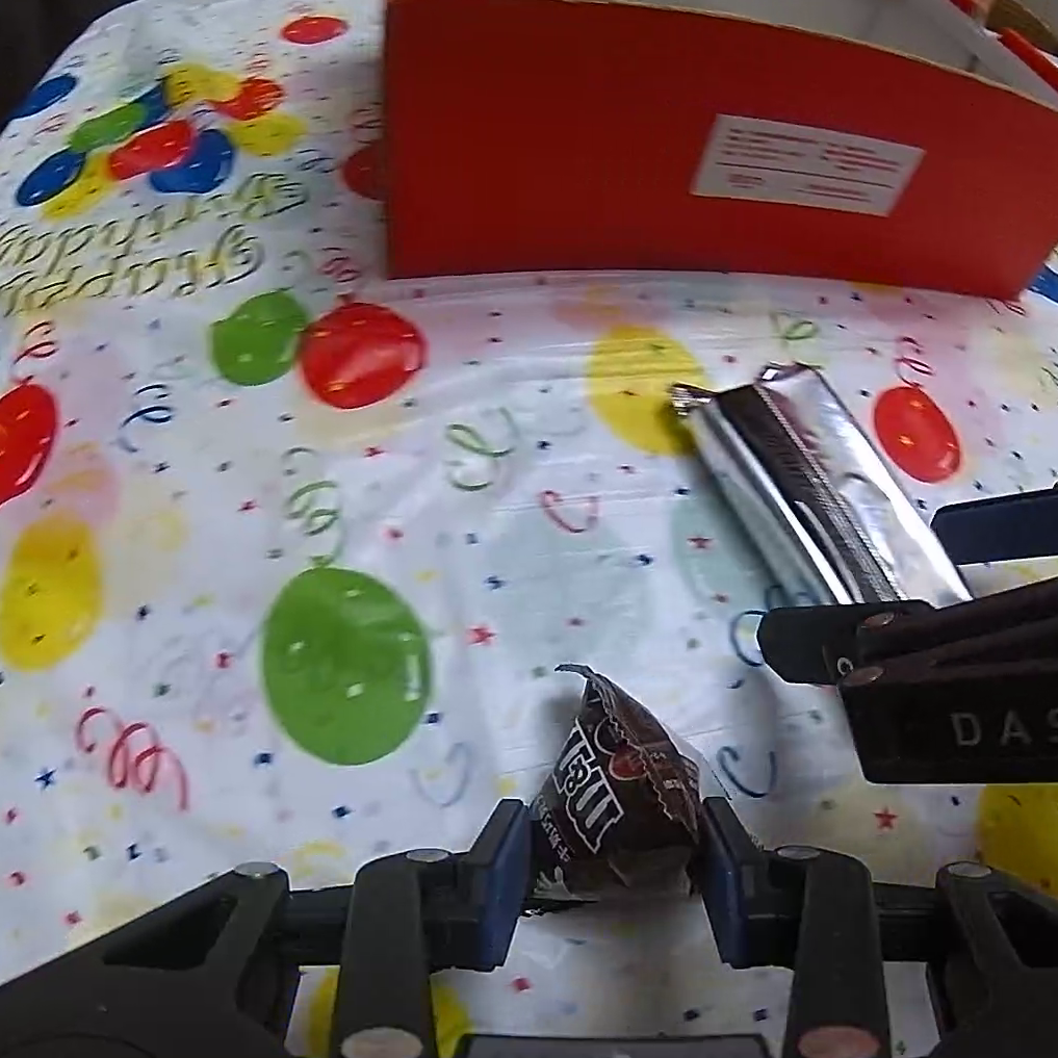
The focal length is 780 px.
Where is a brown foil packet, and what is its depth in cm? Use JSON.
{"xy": [617, 801], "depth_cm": 14.1}
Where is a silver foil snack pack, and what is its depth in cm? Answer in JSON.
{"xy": [819, 500], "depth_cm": 20.9}
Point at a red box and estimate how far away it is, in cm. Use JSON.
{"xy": [588, 101], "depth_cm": 19.0}
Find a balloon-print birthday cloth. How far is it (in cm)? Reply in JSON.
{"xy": [230, 547], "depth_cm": 19.4}
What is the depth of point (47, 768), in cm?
16.0
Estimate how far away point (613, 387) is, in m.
0.237
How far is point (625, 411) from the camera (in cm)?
23.4
